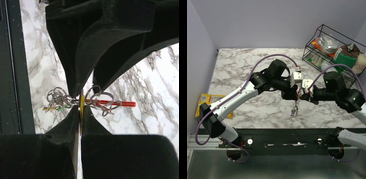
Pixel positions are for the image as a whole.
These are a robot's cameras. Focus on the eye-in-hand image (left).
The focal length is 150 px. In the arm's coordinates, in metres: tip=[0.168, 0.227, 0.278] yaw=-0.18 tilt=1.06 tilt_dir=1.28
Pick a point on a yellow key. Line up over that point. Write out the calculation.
Yellow key: pixel (82, 104)
Spot straight below the gripper: (65, 112)
Offset right in the picture ≈ -0.003 m
Offset up in the picture ≈ 0.003 m
Picture right, in the arm's axes = (cos(yaw), sin(yaw)) = (cos(-0.18), sin(-0.18)) = (0.984, -0.179)
Picture up, in the arm's axes = (-sin(yaw), cos(yaw)) = (0.179, 0.984)
Move = offset right · picture right + offset up · picture up = -0.003 · (0.984, -0.179) + 0.003 · (0.179, 0.984) = (-0.002, 0.003) m
Goal = tip + move = (0.168, 0.227) + (-0.002, 0.003) = (0.166, 0.230) m
Length of the move = √((-0.002)² + 0.003²) = 0.004 m
Lined up before the move (within 0.02 m)? 0.004 < 0.02, so yes
